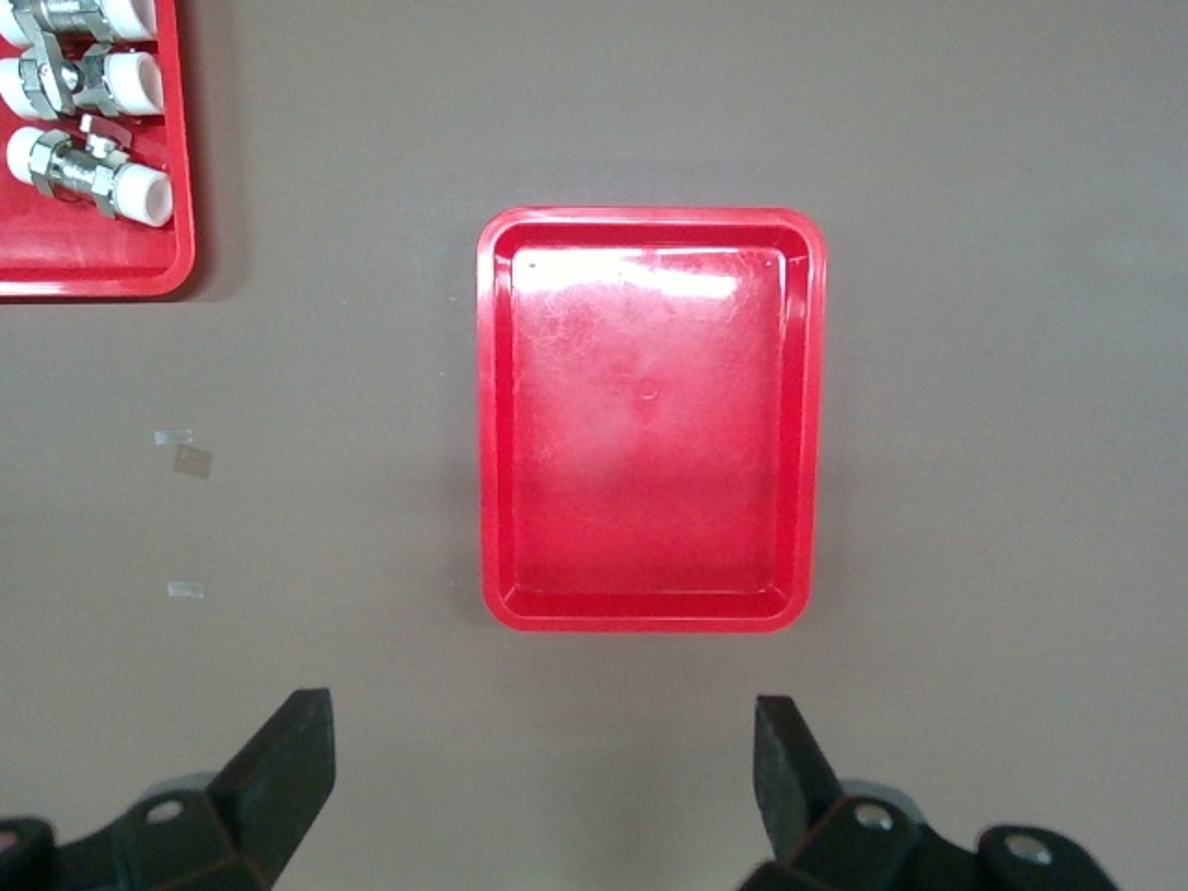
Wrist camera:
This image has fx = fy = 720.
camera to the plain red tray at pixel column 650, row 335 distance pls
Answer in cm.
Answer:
about 57.6 cm
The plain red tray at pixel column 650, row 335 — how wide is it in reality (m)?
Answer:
about 0.262 m
